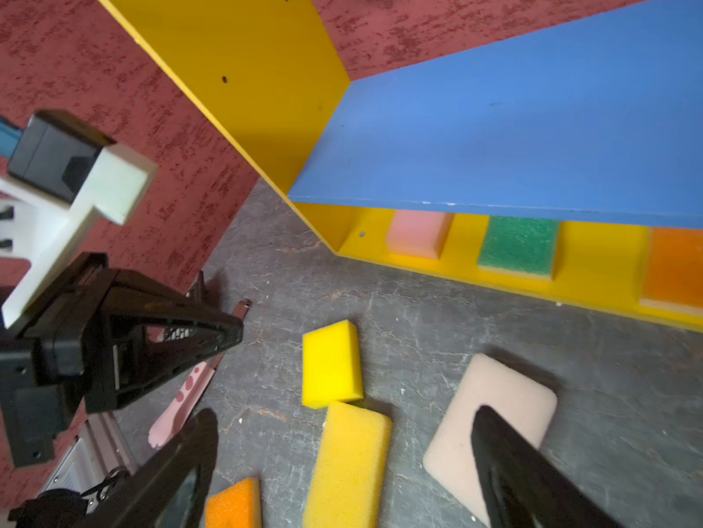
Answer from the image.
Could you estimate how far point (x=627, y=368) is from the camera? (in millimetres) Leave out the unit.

261

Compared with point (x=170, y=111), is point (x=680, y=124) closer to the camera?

Yes.

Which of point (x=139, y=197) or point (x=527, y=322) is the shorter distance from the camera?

point (x=139, y=197)

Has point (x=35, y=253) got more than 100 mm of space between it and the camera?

Yes.

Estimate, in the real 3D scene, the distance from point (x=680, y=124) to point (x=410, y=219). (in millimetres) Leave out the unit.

239

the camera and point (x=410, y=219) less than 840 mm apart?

Yes.

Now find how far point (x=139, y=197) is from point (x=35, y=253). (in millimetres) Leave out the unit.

55

